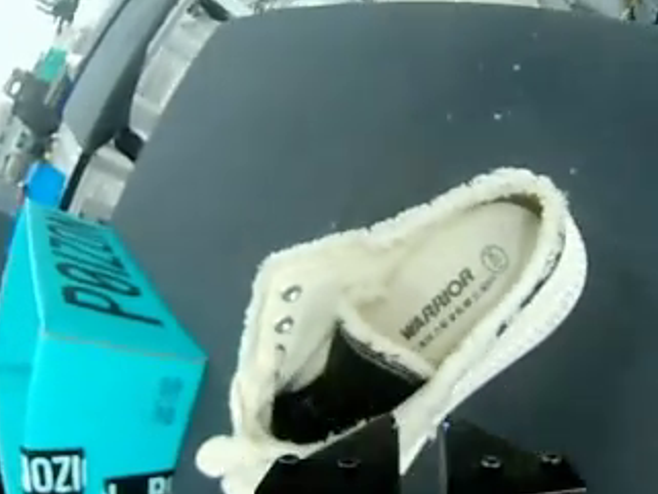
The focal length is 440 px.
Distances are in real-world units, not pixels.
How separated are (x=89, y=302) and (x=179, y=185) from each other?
209 millimetres

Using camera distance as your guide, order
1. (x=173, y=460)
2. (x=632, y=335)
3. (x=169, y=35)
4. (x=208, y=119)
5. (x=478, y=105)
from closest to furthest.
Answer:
(x=632, y=335), (x=478, y=105), (x=173, y=460), (x=208, y=119), (x=169, y=35)

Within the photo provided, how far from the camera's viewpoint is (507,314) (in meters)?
0.160

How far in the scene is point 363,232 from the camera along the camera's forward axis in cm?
20.0

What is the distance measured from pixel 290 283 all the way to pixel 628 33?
0.854 feet

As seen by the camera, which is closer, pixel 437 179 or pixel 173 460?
pixel 437 179

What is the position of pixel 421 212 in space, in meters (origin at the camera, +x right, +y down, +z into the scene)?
(0.043, -0.017, 0.200)

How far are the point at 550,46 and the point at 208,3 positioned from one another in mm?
1229

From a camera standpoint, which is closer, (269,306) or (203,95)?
(269,306)

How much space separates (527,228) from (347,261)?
0.086 meters

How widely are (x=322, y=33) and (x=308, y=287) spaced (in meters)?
0.331

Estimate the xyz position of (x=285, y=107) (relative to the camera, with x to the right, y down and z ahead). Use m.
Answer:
(-0.046, -0.135, 0.410)

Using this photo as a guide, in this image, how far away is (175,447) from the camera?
36.1 centimetres

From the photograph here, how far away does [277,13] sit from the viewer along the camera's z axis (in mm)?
516

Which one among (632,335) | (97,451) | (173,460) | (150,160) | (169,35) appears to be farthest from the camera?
(169,35)

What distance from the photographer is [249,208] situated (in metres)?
0.392

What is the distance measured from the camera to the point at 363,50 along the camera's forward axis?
365mm

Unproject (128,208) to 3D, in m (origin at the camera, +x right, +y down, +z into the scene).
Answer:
(-0.309, -0.060, 0.610)

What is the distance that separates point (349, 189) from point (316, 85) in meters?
0.136

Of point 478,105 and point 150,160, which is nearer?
point 478,105

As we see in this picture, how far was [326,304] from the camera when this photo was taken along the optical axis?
205 millimetres

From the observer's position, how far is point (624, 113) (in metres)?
0.199

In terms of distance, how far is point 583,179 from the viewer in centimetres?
20.6
